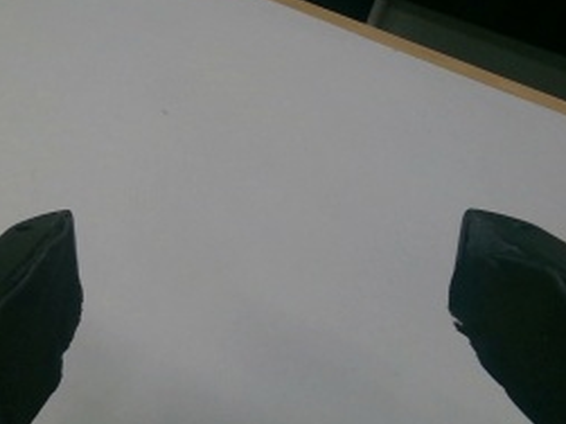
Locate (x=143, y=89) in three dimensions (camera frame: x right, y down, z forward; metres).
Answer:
(-0.080, -0.070, 0.272)

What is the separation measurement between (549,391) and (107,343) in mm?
122

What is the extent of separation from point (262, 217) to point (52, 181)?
9.2cm

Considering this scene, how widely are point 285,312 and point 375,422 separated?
4.7cm

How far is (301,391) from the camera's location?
163mm

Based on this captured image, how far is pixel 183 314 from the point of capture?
17.0 centimetres

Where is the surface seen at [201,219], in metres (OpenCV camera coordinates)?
(-0.035, 0.003, 0.208)

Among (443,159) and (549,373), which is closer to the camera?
(549,373)

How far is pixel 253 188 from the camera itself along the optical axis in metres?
0.233

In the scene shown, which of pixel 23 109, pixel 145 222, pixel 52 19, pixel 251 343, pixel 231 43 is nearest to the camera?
pixel 251 343

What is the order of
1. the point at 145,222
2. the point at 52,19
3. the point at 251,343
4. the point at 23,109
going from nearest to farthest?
the point at 251,343, the point at 145,222, the point at 23,109, the point at 52,19

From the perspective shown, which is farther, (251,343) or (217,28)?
(217,28)

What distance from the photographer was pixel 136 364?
15.1cm

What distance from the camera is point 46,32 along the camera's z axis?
0.289 m

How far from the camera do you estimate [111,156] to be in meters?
0.220

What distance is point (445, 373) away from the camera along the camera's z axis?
18.6 centimetres

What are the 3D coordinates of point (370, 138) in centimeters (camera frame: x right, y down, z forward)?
(5.1, -4.4, 30.0)

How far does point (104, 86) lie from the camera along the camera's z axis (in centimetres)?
26.2

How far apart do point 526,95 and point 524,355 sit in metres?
0.446

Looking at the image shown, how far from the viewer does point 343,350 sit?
17.9cm

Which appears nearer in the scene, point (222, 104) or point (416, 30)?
point (222, 104)

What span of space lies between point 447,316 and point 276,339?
0.076m

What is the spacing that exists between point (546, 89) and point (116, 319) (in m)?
1.757
